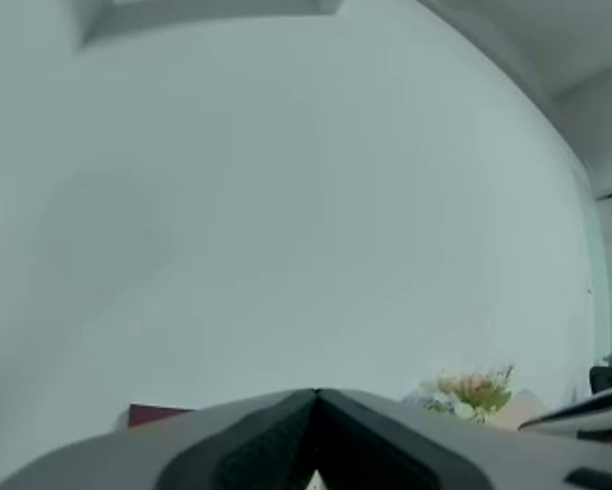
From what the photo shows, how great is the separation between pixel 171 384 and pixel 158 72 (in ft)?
1.822

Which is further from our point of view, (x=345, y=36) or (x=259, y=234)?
(x=345, y=36)

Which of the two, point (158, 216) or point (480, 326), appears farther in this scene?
point (480, 326)

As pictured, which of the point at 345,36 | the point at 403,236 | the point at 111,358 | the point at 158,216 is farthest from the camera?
the point at 345,36

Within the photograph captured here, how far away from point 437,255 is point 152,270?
591mm

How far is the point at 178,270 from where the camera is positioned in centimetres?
41.4

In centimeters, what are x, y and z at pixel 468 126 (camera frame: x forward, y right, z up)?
(82.8, 54.1, 40.2)

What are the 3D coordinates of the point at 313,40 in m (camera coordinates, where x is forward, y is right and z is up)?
(0.635, 0.017, 0.526)

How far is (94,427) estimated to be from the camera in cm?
31.0

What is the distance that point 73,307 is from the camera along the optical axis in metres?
0.342

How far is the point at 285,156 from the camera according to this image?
0.528 m

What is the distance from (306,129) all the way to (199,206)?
27.2cm

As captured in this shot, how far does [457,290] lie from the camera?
0.637 m

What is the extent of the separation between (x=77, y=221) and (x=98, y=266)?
3.12 inches

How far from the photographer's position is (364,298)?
52.8 centimetres

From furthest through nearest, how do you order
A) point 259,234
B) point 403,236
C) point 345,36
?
point 345,36
point 403,236
point 259,234

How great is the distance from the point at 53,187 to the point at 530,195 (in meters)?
1.400

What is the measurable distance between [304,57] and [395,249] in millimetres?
502

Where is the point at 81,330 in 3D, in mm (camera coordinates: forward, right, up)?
(339, -327, -121)

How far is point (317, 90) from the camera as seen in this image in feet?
1.961

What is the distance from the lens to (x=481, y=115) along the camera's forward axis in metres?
0.892

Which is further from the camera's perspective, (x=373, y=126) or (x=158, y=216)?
(x=373, y=126)

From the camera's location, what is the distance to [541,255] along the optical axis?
2.870ft
